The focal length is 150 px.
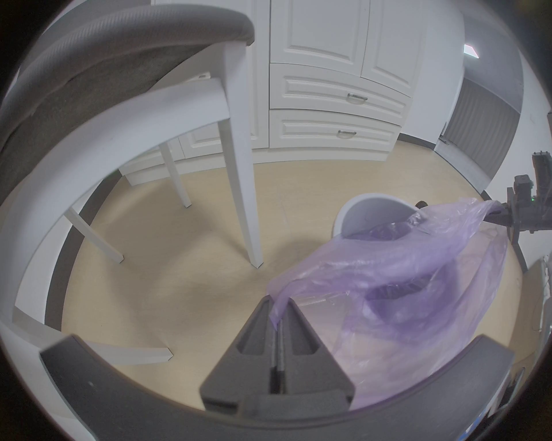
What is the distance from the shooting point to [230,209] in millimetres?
522

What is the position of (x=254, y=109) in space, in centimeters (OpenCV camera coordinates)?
(-8.7, -45.0, 51.3)

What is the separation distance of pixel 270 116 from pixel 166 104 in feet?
1.960

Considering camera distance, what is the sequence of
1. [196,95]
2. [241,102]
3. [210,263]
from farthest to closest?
[210,263] → [241,102] → [196,95]

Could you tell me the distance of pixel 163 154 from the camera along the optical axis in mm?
353

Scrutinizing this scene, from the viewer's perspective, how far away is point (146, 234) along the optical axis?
43.9 cm

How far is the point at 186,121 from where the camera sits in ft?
0.298

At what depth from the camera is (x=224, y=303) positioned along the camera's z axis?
32.2cm

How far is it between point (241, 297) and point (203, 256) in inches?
6.48

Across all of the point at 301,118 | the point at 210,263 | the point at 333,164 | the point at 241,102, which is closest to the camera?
the point at 241,102

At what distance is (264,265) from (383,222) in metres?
0.299

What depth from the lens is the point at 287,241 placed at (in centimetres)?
44.2

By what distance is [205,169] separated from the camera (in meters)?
0.687

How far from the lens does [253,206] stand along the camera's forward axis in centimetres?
22.5

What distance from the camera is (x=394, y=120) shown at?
589mm

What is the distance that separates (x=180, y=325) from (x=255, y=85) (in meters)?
0.794

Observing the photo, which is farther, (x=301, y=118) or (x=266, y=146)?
(x=266, y=146)

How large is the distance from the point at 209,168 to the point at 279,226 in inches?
19.50

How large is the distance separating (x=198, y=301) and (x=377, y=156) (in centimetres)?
114.4

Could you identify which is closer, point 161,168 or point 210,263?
point 210,263

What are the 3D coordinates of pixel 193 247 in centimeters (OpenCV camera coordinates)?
(-25.2, 8.0, 41.6)

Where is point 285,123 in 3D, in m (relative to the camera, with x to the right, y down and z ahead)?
(0.040, -0.426, 0.581)

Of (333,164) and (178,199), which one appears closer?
(178,199)
